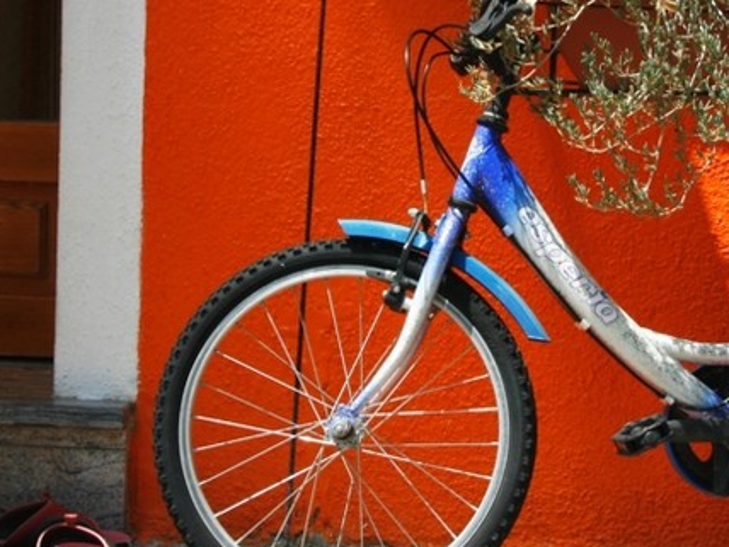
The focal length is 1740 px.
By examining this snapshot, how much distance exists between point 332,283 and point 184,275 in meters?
0.37

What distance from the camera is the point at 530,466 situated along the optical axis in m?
3.77

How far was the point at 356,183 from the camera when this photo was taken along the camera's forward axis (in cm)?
426

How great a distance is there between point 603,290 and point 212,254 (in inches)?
38.9

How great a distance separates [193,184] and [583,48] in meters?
1.03

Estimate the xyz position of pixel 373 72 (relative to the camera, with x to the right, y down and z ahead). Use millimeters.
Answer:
(22, -488, 4218)

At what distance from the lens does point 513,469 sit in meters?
3.76

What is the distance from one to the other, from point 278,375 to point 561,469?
0.73 meters

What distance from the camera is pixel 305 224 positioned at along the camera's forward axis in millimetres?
4280

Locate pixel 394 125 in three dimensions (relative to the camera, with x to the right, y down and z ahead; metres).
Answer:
(0.07, -0.36, 4.23)

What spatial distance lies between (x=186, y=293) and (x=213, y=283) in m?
0.07

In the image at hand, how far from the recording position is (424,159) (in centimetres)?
426

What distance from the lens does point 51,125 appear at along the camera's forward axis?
5.02 m

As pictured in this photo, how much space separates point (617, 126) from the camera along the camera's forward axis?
138 inches

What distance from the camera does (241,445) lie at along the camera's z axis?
4333 millimetres

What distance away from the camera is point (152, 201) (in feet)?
14.1

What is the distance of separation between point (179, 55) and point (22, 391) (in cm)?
98

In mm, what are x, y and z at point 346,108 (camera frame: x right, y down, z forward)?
(-44, -402, 4232)
